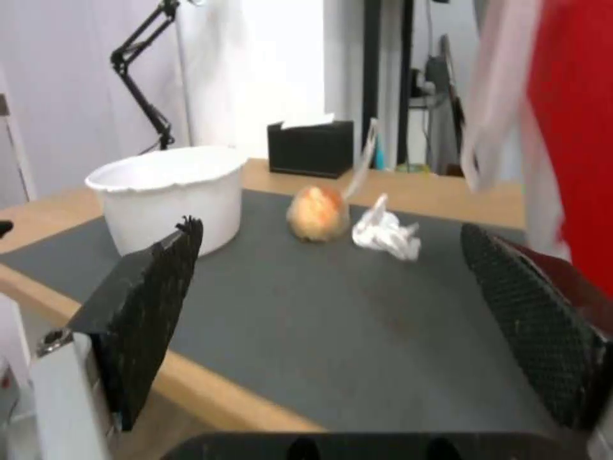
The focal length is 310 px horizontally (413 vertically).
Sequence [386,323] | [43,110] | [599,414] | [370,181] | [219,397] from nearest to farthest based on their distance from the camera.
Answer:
[599,414] → [219,397] → [386,323] → [370,181] → [43,110]

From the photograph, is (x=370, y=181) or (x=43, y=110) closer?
(x=370, y=181)

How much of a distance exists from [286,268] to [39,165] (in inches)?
41.96

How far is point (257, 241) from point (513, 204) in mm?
495

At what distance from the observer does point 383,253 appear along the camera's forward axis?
44.3cm

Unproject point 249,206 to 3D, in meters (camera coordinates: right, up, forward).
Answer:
(-0.117, 0.034, 0.628)

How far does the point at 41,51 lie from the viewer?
3.246 ft

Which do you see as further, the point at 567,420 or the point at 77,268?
the point at 77,268

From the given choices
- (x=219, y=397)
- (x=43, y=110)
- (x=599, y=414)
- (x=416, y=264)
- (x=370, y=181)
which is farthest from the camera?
(x=43, y=110)

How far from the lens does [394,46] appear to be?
4.189ft

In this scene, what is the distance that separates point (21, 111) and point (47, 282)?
829mm

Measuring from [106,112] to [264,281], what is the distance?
1.149 m

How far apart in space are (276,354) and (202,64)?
0.968 m

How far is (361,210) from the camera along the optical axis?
583mm

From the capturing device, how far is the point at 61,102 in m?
1.059

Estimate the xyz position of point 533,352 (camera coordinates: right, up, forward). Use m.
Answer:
(0.063, -0.026, 0.087)

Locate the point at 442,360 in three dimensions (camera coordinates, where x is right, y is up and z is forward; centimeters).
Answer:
(12.0, -8.8, 27.6)

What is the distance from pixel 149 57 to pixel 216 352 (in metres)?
1.077

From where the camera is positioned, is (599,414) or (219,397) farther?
(219,397)

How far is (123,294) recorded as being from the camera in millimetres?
84

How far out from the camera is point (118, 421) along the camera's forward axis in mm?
79

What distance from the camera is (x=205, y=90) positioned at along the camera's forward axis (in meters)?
1.072

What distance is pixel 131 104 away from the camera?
120.6 cm
